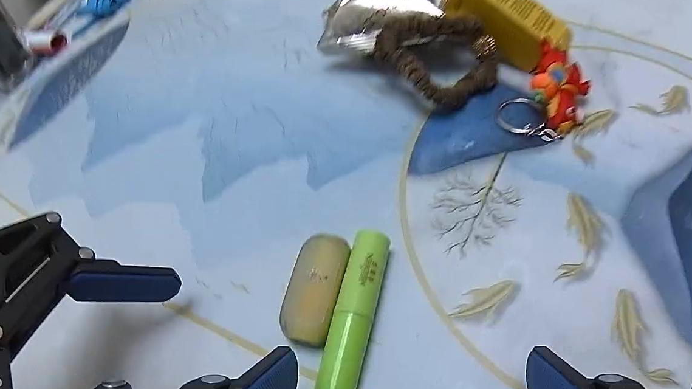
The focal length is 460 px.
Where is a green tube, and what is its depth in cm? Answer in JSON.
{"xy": [347, 340], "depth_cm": 18.3}
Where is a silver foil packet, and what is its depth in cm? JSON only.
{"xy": [354, 19], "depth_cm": 25.9}
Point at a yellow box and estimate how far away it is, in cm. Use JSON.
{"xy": [513, 17], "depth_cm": 24.0}
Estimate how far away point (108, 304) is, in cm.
21.8
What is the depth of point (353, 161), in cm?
24.8
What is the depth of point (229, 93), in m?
0.292
